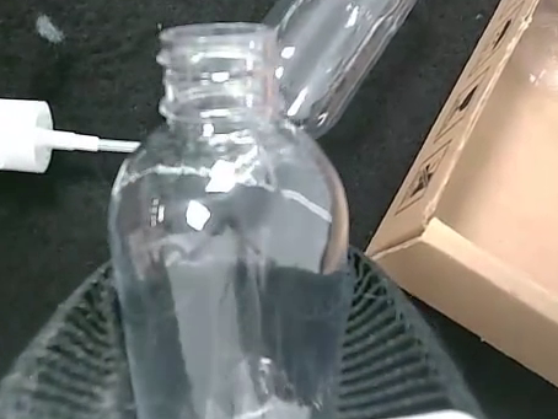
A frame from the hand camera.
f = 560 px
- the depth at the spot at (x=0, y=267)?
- Approx. 17.3 cm.
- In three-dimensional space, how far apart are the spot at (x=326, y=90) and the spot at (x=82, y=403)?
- Approx. 12.6 cm.
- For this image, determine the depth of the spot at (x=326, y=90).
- Approx. 18.2 cm.
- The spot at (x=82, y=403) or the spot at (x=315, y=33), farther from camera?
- The spot at (x=315, y=33).
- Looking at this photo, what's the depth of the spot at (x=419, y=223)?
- Approx. 14.6 cm.
